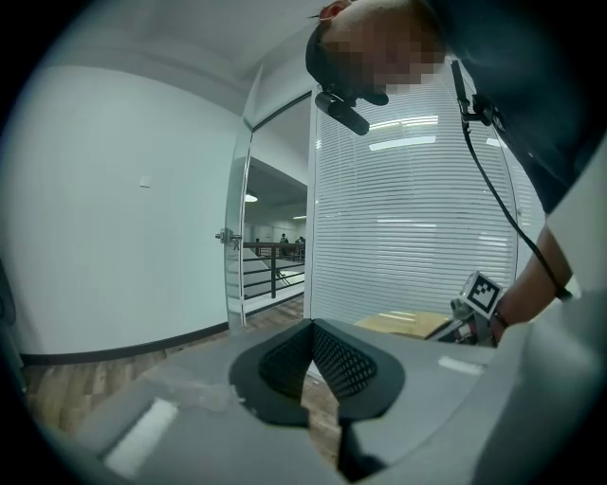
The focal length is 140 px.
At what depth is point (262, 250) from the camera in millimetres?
2044

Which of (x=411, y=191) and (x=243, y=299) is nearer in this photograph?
(x=411, y=191)

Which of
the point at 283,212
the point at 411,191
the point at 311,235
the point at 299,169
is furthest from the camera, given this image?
the point at 283,212

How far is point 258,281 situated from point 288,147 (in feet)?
7.58

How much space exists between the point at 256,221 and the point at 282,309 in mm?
1932

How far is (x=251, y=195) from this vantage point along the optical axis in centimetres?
298.5

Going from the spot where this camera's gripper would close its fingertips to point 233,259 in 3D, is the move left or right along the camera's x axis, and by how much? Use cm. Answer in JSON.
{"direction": "left", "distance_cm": 36.1}

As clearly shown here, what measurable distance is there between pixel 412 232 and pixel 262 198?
3.11 meters

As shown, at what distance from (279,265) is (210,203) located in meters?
1.62

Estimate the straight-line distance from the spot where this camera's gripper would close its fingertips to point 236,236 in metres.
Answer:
0.69

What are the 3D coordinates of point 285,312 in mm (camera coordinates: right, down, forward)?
(-283, 987, 1925)

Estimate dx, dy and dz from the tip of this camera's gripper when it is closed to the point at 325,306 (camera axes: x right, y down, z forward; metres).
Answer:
(0.116, 0.337, 0.728)

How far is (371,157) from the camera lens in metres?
0.68

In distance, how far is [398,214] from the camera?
24.23 inches

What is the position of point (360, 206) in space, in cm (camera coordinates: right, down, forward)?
(29.5, -20.1, 72.4)

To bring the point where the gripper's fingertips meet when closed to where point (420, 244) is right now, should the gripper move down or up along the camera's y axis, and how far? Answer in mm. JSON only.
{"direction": "up", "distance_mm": 47}

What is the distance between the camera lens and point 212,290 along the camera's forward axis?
123.8cm

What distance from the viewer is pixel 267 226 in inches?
127.57

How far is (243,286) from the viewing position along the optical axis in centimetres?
153.3

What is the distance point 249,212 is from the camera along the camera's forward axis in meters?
2.87

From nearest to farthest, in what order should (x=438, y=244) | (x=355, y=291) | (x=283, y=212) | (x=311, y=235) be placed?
1. (x=438, y=244)
2. (x=355, y=291)
3. (x=311, y=235)
4. (x=283, y=212)

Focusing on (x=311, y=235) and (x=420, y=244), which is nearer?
(x=420, y=244)

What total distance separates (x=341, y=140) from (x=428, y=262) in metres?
0.84

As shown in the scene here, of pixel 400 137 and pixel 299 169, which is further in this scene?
pixel 299 169

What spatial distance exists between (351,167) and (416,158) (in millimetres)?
354

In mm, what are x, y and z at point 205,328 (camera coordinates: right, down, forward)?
(-1033, 876, 1168)

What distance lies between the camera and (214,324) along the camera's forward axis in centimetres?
123.0
